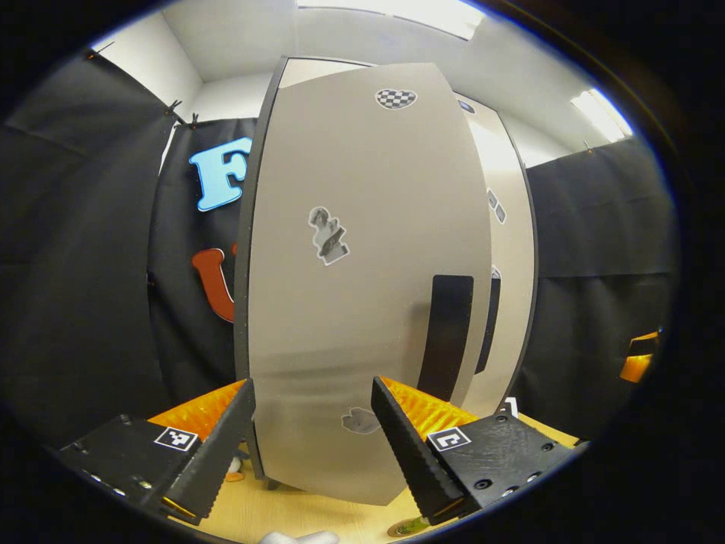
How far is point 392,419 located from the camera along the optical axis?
10.6 cm

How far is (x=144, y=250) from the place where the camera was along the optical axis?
0.593 m

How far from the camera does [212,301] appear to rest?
786 mm

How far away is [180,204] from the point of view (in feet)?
2.313

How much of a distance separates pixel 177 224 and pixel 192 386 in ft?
2.571

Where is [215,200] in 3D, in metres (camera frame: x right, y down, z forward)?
(-0.538, -0.313, 0.761)

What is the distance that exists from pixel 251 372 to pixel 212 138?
1.037m

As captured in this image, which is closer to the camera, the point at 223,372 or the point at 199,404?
the point at 199,404

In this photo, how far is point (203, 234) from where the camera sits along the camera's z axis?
0.759 meters

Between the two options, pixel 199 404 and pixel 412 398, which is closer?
pixel 199 404

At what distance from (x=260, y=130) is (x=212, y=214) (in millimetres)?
652

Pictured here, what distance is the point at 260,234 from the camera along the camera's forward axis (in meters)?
0.260

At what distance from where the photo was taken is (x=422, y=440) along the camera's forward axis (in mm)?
74

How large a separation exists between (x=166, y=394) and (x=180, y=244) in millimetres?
716

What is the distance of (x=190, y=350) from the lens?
75.5 centimetres

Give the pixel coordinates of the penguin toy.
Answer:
(232, 469)

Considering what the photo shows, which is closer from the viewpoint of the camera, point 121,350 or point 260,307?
point 260,307

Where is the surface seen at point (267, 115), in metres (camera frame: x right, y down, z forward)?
(-0.122, -0.257, 0.260)
